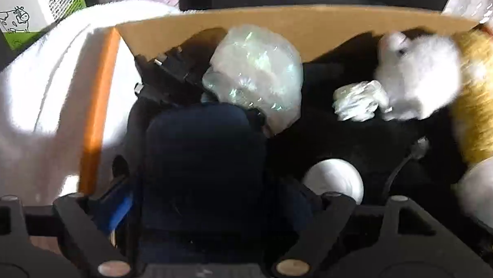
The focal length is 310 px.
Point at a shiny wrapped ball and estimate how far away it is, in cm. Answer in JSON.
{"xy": [257, 75], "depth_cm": 16.1}
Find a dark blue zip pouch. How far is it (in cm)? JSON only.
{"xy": [204, 169], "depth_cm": 14.8}
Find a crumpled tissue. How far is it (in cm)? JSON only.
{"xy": [360, 97], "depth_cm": 17.6}
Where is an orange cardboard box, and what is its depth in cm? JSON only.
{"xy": [98, 93], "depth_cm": 15.7}
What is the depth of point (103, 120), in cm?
15.5
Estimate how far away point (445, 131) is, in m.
0.178
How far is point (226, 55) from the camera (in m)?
0.166
